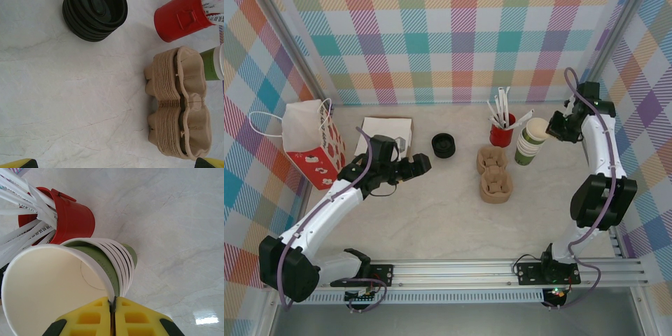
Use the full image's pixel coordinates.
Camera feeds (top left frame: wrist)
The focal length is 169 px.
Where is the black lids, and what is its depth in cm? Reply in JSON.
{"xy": [95, 16], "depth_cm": 23.3}
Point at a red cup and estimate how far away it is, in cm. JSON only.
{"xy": [181, 19], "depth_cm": 36.4}
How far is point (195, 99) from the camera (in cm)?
31.2
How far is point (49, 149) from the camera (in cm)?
25.0
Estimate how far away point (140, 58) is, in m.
0.379
